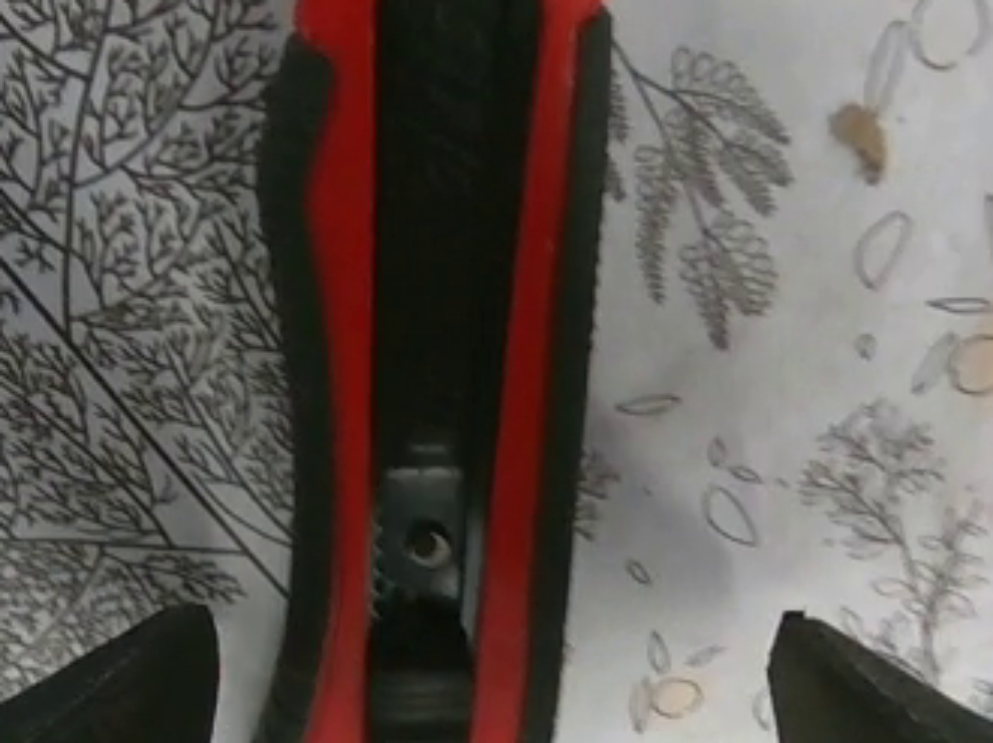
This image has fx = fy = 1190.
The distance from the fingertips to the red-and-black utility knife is 4.3 cm.
